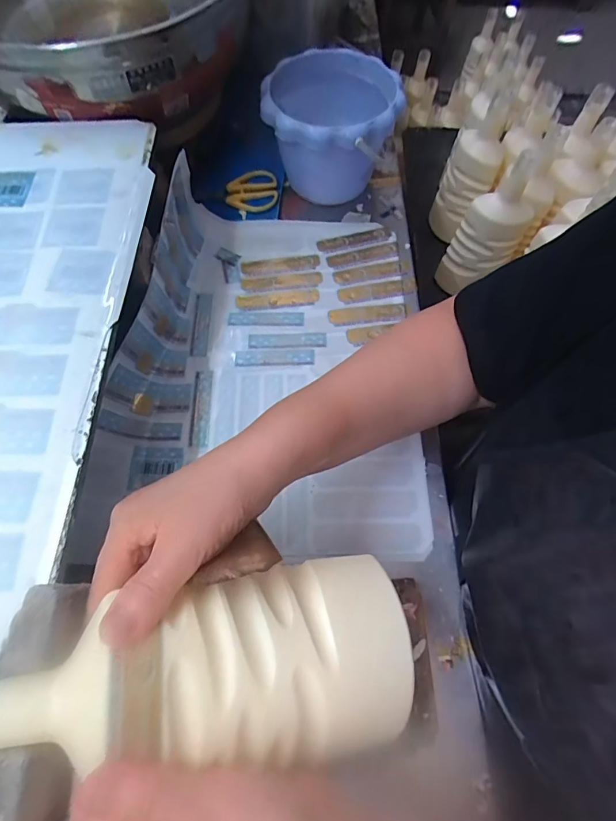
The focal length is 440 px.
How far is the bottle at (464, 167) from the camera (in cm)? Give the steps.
Opposite edges: (502, 91), (443, 242)
Physical span ≈ 27.1 cm
Apparent span = √((502 - 443)² + (242 - 91)²) = 162 px
Distance from the camera = focal length × physical span / apparent span = 440 × 27.1 / 162 = 73.6 cm
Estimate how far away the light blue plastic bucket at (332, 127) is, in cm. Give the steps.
Opposite edges: (331, 47), (330, 206)
Physical span ≈ 17.9 cm
Apparent span = √((331 - 330)² + (206 - 47)²) = 159 px
Distance from the camera = focal length × physical span / apparent span = 440 × 17.9 / 159 = 49.5 cm
